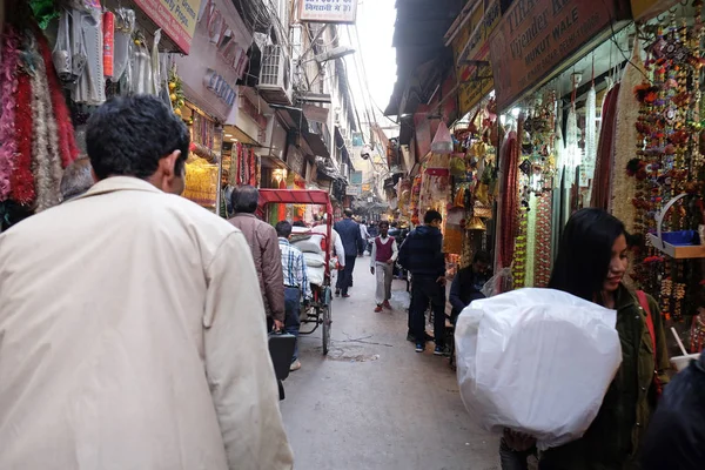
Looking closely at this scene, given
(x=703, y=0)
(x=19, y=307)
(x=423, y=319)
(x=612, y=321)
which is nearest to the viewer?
(x=19, y=307)

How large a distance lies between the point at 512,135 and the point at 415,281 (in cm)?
281

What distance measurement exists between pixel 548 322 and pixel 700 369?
2.26ft

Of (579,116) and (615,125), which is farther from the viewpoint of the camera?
(579,116)

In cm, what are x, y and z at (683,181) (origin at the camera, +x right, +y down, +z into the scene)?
(184, -30, 283)

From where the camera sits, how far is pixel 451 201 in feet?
26.0

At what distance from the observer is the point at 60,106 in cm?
322

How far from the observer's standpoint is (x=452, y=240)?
25.2 feet

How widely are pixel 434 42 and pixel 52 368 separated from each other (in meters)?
8.94

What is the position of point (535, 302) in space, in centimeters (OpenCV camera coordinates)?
(68, 25, 188)

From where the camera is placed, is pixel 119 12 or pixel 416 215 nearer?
pixel 119 12

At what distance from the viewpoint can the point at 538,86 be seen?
4785mm

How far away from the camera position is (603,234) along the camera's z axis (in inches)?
81.4

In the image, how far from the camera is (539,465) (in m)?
2.14

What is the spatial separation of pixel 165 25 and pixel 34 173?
2.10 meters

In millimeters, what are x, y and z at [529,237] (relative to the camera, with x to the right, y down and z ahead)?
(1746, 29, 5004)

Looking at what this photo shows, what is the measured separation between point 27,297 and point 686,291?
3066 mm

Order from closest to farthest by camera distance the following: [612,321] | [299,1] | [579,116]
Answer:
1. [612,321]
2. [579,116]
3. [299,1]

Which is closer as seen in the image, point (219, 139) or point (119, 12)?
point (119, 12)

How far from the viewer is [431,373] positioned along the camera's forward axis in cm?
626

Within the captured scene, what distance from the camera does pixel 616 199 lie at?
314 cm

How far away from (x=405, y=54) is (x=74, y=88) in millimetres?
7343

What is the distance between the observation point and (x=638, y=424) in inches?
77.3
